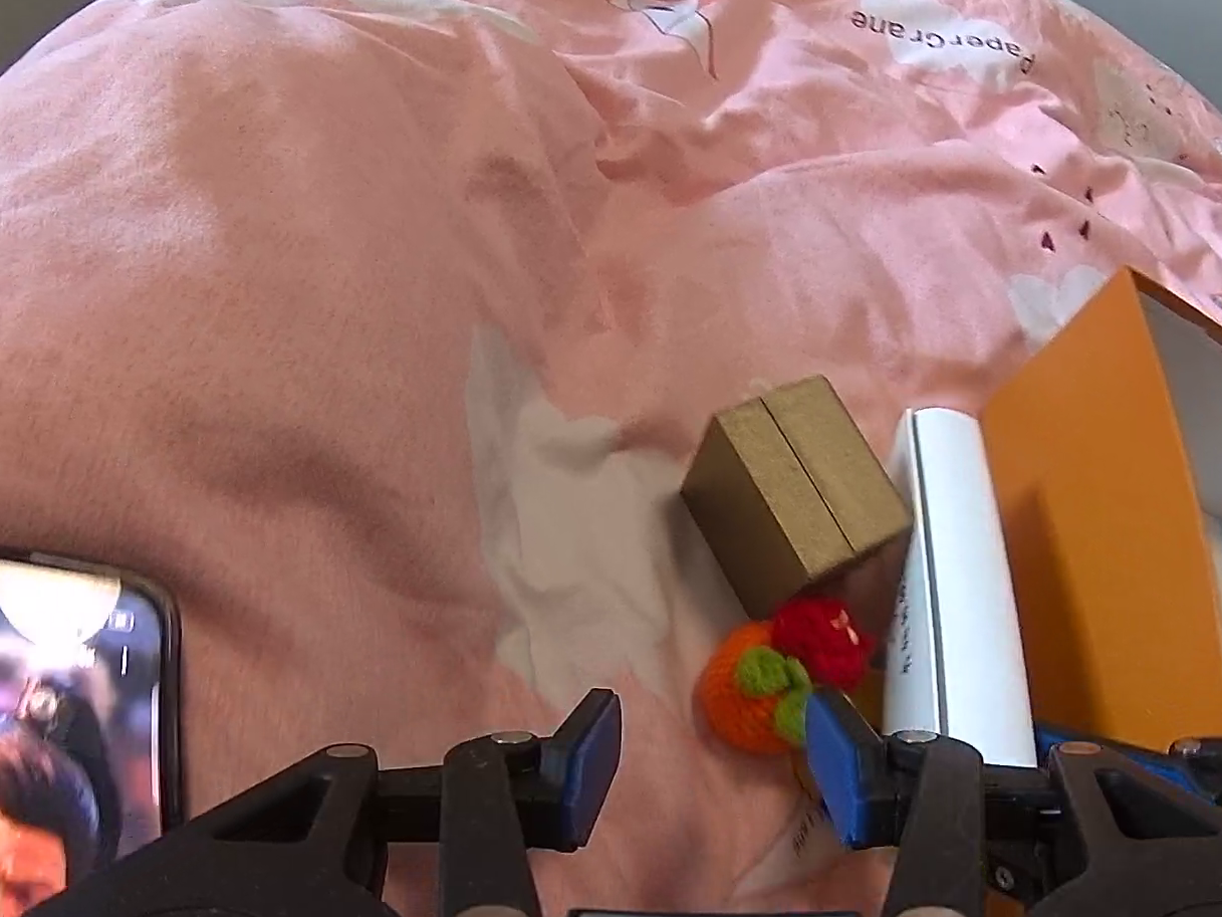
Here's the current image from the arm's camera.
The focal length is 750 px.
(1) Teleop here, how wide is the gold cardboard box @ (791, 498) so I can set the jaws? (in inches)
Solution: 2.5
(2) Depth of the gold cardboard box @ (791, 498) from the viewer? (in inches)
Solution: 8.8
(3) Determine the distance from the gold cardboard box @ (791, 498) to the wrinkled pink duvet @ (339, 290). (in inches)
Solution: 5.4
